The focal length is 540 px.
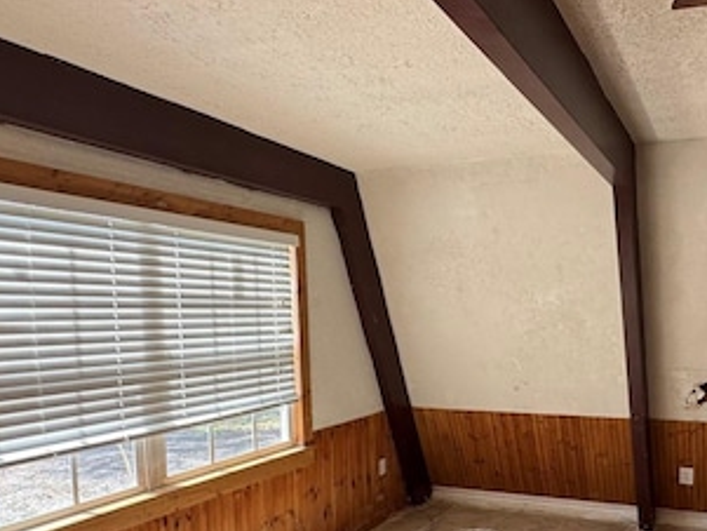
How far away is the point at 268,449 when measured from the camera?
3244 millimetres

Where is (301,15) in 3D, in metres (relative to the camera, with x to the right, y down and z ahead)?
(-0.10, -0.71, 1.85)

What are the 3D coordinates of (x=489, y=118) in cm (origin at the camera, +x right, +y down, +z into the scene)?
(63, -63, 245)

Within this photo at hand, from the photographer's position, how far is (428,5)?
169 centimetres

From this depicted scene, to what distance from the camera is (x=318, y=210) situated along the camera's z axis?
359cm

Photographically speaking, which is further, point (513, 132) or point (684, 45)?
point (513, 132)

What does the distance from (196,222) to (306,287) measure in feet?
2.62

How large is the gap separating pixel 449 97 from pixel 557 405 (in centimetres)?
211

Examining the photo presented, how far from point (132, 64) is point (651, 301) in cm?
260

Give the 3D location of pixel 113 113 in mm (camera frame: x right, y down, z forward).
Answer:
(-813, -519, 2484)

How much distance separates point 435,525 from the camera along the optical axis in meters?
3.68

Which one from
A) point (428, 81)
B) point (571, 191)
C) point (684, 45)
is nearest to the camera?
point (684, 45)

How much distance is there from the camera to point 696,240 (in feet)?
8.51

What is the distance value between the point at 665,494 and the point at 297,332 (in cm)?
266

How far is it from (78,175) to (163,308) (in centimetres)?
61

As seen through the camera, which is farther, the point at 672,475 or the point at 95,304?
the point at 672,475

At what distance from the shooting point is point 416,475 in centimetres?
410

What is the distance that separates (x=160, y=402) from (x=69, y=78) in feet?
4.21

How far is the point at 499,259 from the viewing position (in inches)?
125

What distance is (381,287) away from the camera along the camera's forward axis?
12.3 feet

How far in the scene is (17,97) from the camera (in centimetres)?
225

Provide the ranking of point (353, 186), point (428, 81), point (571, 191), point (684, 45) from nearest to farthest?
point (684, 45), point (428, 81), point (571, 191), point (353, 186)
